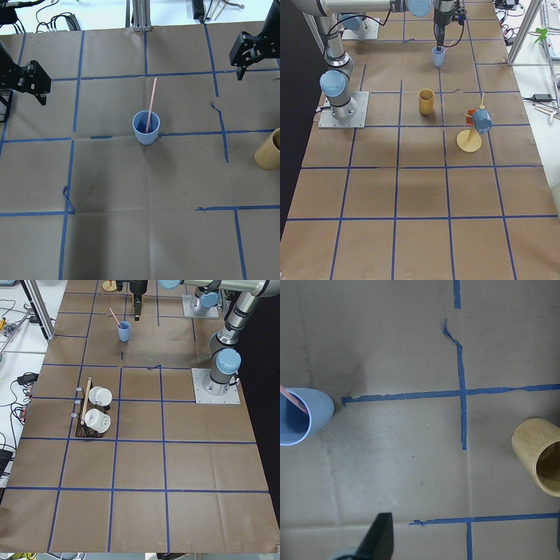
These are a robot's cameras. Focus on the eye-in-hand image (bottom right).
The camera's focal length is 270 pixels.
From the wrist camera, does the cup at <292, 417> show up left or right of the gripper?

That's left.

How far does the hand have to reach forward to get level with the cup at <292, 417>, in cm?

About 26.9 centimetres along the axis.

